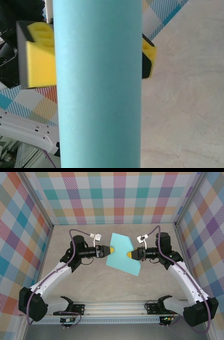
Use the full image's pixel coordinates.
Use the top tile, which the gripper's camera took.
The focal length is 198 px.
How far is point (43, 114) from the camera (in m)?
0.85
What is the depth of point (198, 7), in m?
0.63
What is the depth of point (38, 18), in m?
0.25
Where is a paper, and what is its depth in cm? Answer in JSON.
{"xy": [98, 98], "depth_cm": 4.8}
